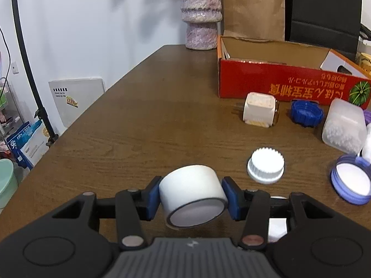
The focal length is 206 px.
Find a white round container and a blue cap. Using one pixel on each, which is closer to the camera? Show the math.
White round container: pixel (189, 189), depth ≈ 11.3 cm
Blue cap: pixel (306, 113), depth ≈ 27.7 cm
Comparison: 11.3 < 27.7
Closer: white round container
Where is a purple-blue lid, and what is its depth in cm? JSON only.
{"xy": [355, 183], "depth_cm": 18.0}
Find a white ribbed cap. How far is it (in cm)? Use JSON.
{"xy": [265, 166], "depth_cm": 20.2}
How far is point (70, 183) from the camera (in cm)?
20.5
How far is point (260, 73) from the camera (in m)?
0.316
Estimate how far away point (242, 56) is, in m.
0.521
